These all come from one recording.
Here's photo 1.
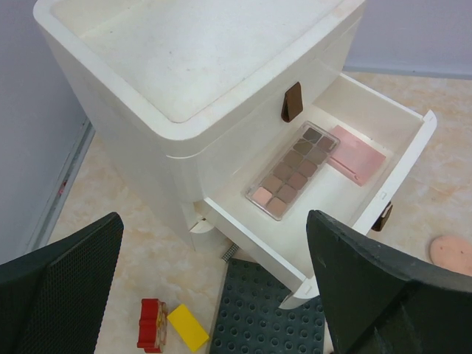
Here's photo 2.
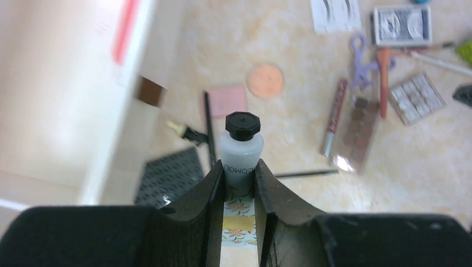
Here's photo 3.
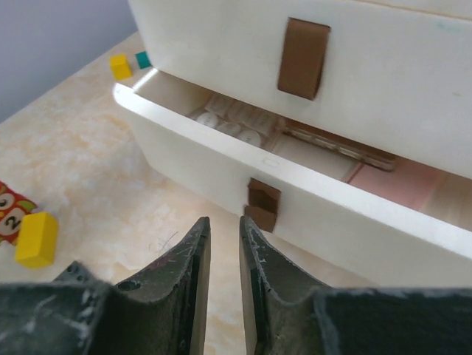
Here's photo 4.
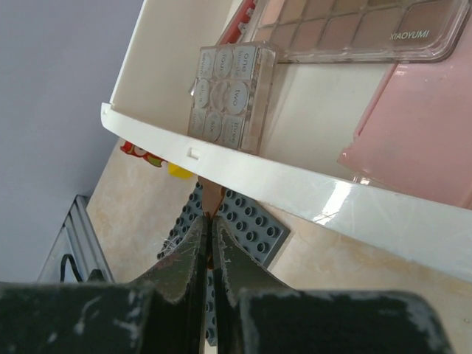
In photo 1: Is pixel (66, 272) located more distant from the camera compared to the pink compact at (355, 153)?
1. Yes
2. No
2
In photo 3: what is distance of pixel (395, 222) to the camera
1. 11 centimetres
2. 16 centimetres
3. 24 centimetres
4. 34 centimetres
2
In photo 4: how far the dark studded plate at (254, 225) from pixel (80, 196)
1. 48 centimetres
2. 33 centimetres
1
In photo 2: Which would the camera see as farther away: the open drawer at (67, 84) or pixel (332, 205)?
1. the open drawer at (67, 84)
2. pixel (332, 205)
2
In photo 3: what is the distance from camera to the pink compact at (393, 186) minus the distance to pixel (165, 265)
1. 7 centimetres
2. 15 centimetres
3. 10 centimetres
2
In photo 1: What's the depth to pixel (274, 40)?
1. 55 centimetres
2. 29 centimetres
2
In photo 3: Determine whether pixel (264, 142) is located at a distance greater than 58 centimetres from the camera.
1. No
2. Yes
1
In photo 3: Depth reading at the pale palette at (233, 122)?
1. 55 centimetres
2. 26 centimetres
2
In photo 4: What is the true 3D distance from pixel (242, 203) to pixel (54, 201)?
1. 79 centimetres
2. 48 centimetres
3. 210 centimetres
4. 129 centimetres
2
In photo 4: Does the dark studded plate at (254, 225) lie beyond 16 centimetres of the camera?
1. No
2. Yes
2
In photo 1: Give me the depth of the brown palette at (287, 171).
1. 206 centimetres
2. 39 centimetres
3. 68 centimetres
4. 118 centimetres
2
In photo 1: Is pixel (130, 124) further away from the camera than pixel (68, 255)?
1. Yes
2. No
1
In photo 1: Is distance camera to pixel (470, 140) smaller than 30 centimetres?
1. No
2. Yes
1
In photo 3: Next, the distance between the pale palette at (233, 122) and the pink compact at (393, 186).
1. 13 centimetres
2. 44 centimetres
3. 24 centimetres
1
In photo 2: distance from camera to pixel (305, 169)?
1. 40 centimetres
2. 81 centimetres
1
